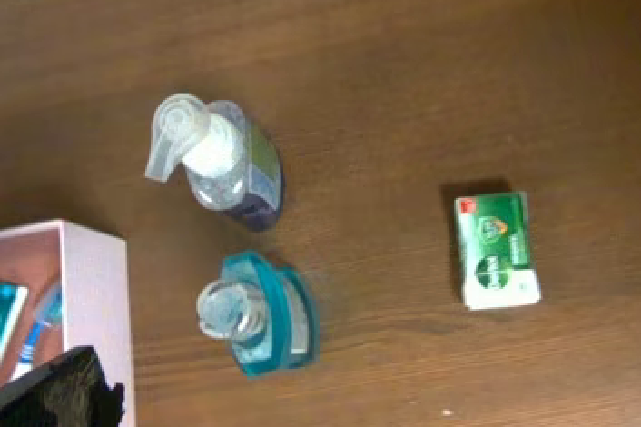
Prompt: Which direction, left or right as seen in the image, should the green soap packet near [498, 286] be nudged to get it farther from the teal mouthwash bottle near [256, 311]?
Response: right

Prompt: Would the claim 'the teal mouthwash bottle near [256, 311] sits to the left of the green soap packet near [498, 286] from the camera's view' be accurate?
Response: yes

